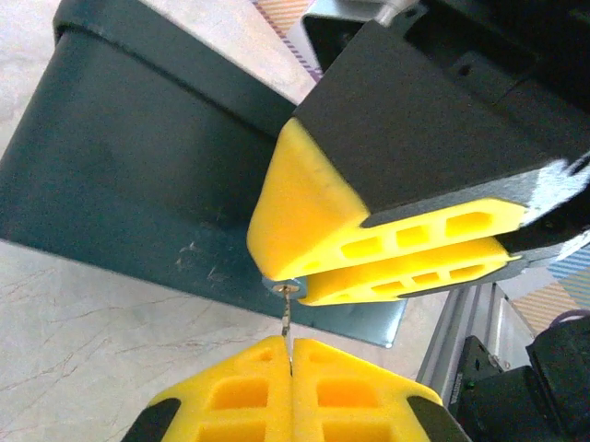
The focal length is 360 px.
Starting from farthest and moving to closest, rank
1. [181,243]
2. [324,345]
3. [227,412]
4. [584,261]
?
[584,261] → [181,243] → [324,345] → [227,412]

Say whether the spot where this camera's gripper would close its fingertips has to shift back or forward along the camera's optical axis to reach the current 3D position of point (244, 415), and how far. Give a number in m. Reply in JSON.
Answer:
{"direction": "back", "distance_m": 0.033}

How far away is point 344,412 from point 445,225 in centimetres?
4.5

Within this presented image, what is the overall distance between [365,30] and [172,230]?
0.073 meters

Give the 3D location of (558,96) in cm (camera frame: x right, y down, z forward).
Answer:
(5.0, -2.4, 6.7)

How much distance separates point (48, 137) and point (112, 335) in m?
0.129

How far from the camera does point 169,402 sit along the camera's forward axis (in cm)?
6.3

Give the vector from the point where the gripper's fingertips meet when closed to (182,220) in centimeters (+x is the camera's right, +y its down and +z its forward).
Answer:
(-3.2, -3.6, 1.3)

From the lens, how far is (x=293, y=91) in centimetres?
50.7

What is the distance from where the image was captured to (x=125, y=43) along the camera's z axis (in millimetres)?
93

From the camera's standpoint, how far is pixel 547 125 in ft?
0.214

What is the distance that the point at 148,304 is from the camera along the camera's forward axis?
0.204 metres

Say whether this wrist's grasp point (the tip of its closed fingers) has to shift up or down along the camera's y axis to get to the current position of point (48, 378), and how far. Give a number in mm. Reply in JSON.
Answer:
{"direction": "down", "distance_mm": 33}

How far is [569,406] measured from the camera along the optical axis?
10.22 inches

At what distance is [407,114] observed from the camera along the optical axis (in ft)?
0.235

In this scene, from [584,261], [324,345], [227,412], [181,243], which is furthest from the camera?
[584,261]

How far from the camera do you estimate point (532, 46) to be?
73 mm

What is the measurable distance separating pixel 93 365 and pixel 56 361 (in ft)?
0.051

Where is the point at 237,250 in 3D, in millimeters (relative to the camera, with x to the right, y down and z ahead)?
(-17, 9, 118)

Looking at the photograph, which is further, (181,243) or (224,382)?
(181,243)

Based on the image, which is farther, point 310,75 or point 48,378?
point 310,75

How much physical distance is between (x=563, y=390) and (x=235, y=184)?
300 millimetres

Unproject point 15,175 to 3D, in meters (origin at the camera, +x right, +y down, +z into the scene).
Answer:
(-0.064, -0.011, 0.084)

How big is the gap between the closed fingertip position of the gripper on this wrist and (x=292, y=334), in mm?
172

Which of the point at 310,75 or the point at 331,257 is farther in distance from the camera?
the point at 310,75

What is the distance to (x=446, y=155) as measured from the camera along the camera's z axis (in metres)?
0.066
